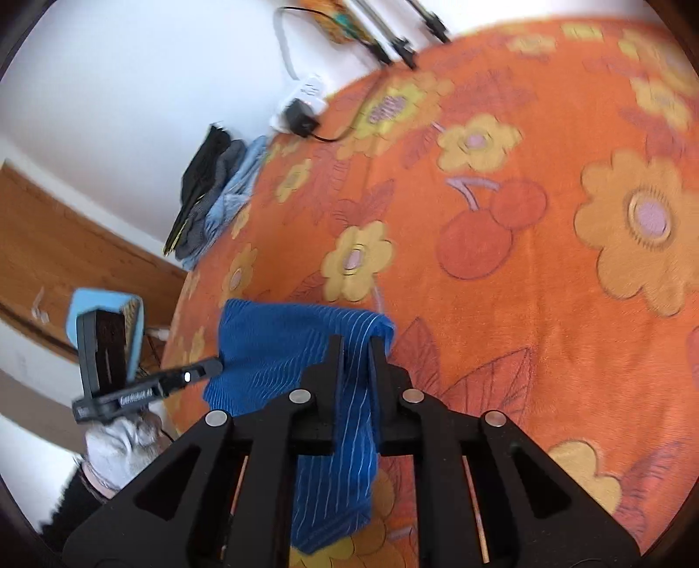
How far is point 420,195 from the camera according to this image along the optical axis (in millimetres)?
190

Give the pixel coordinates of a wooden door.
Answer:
(52, 244)

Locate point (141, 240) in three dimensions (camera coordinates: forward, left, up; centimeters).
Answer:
(141.9, 143.4, 24.8)

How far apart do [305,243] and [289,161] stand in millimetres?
219

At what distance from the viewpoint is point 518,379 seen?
0.333ft

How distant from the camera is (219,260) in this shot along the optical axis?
17.32 inches

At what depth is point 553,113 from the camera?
13.4cm

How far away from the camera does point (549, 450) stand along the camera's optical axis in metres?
0.075

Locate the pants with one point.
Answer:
(279, 349)

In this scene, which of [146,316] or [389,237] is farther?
[146,316]

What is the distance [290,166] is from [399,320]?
32.8 centimetres

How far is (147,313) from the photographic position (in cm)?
131.2

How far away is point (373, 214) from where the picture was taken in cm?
21.3

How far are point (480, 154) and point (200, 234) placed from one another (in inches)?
18.57

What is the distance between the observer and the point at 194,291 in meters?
0.498

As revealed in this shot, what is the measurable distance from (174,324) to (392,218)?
60.5cm

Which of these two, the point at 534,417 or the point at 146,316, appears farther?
the point at 146,316

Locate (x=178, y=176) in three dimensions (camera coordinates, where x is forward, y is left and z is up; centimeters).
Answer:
(77.4, 62.2, 36.1)

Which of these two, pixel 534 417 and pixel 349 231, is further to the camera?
pixel 349 231
